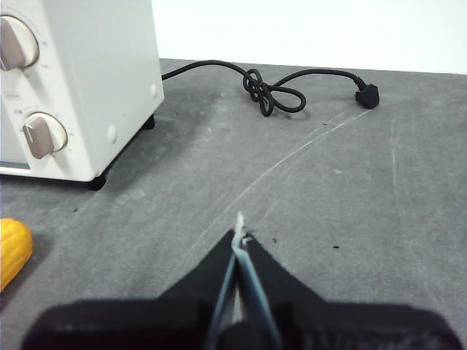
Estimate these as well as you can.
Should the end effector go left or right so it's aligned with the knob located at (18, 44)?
left
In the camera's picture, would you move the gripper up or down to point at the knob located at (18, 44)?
up
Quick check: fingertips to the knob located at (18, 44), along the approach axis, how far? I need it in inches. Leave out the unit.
5.4
